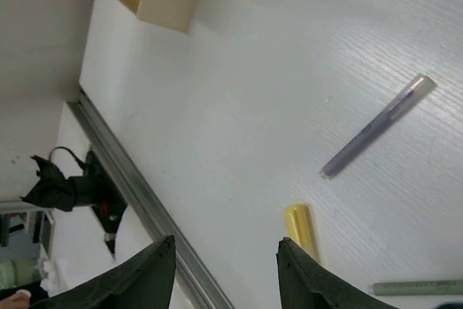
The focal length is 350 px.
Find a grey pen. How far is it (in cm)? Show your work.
Pixel: (420, 86)
Endpoints: (321, 175), (429, 78)
Apparent span = sqrt((429 - 321)^2 + (175 - 78)^2) = 145 px
Real span: about 11.7 cm
Depth = focal length * real span / apparent span = 350 * 11.7 / 145 = 28.2 cm
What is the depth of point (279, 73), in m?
0.370
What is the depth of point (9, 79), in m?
0.745
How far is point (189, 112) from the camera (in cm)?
49.2
